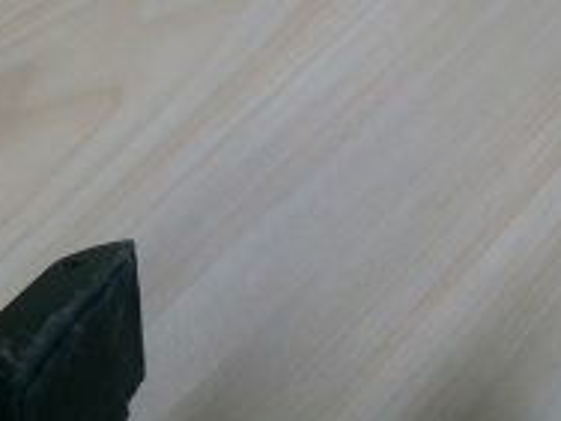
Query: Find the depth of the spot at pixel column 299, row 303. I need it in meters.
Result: 0.131 meters
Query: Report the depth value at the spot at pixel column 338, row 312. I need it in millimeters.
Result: 130 millimeters
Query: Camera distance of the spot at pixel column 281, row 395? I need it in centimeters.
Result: 12.2 centimeters
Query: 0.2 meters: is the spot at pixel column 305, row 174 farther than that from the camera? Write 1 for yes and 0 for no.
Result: 0
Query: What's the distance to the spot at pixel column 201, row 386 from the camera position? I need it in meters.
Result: 0.123 meters
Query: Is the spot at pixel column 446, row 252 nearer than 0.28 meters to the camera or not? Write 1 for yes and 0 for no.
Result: 1
